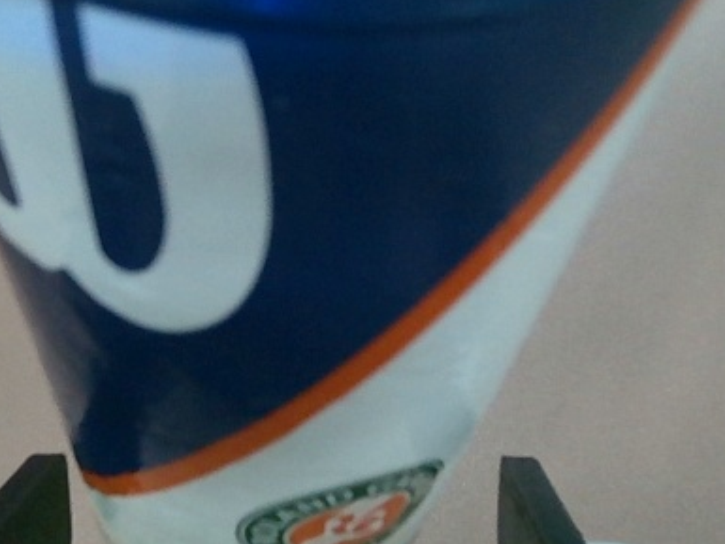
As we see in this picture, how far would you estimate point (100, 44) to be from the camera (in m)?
0.078

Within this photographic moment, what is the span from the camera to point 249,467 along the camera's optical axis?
0.111m

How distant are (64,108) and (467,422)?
0.293 feet

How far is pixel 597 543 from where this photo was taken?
0.718 feet

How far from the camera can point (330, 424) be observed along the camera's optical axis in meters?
0.106

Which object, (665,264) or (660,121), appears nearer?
(665,264)

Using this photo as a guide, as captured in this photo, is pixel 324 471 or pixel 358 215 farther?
pixel 324 471

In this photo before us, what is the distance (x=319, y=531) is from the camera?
0.410 feet

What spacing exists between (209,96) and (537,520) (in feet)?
0.302

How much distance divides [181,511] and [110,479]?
15 millimetres

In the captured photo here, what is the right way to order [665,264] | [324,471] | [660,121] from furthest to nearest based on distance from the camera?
[660,121] > [665,264] > [324,471]

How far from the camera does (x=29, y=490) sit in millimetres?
133

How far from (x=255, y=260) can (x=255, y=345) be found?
0.013 meters

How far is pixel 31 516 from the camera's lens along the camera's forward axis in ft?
0.433

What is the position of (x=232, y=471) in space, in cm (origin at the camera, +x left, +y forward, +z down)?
(2.0, 11.1, 3.0)

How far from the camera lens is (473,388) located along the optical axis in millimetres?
133

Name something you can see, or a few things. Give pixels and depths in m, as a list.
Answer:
- can (287, 232): 0.086 m

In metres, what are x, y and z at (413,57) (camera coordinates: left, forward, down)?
(-0.006, 0.087, -0.026)
